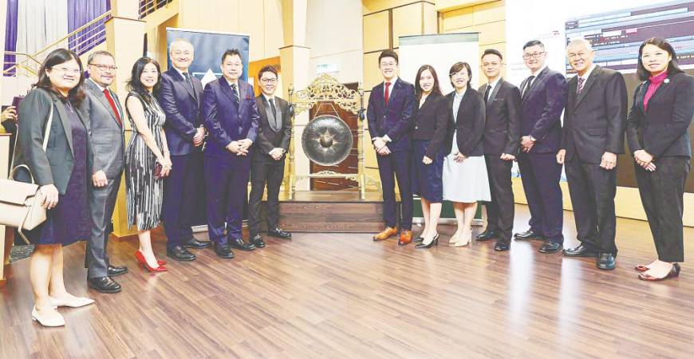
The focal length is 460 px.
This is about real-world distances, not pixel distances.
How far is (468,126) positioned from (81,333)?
2745 millimetres

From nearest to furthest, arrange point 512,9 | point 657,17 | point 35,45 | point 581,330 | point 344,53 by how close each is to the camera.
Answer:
point 581,330 → point 657,17 → point 512,9 → point 344,53 → point 35,45

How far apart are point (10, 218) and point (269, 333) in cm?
120

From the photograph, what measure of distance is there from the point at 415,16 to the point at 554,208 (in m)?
3.46

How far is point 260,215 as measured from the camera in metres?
4.06

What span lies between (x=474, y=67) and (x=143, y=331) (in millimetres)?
3790

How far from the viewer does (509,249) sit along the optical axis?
3.51m

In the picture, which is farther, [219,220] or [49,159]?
[219,220]

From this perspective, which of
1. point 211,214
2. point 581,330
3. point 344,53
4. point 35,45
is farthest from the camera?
point 35,45

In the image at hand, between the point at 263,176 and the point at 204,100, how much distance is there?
2.53 feet

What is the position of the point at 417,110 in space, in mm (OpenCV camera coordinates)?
(547, -535, 3578)

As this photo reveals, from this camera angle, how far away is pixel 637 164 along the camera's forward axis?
279cm

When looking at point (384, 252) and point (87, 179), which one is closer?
point (87, 179)

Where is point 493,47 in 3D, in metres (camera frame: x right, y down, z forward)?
(1.79, -1.62, 5.65)

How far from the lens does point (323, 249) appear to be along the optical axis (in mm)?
3572

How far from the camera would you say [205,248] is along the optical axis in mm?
3668

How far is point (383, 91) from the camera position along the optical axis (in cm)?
371

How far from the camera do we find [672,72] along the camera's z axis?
2650 millimetres

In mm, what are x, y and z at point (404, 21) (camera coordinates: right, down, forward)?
(759, -2078, 6055)

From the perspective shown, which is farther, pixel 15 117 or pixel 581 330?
pixel 15 117

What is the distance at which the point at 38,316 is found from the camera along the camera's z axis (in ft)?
7.25

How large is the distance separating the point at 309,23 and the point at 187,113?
4746 mm

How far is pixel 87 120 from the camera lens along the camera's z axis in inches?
93.0
